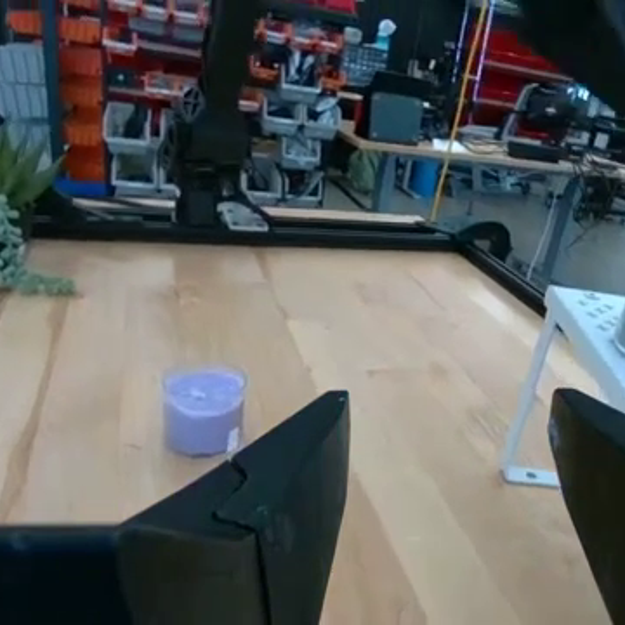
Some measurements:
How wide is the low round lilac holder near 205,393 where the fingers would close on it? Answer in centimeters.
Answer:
4.6 centimeters
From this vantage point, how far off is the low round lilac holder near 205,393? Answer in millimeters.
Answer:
352 millimeters
